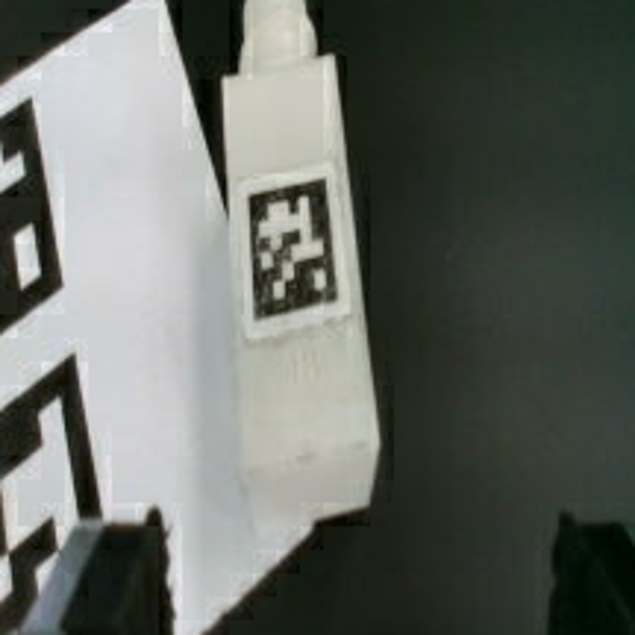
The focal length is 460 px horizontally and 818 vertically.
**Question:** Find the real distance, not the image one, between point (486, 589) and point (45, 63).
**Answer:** About 17.6 centimeters.

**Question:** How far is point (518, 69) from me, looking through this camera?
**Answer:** Roughly 16.0 centimeters.

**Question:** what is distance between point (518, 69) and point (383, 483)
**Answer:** Roughly 9.7 centimeters in a straight line.

